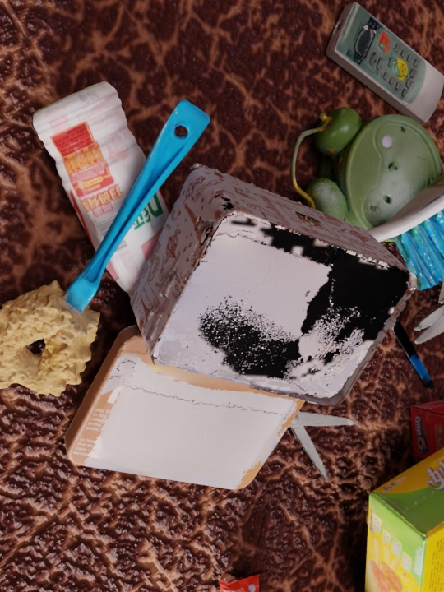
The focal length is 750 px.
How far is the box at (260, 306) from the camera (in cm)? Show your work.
Edges: (309, 208), (185, 481)
Actual size ~ 23.4 cm
Apparent size = sqrt((309 - 185)**2 + (481 - 208)**2) = 300 px
Distance from the camera = focal length * actual size / apparent size = 750 * 23.4 / 300 = 58.5 cm
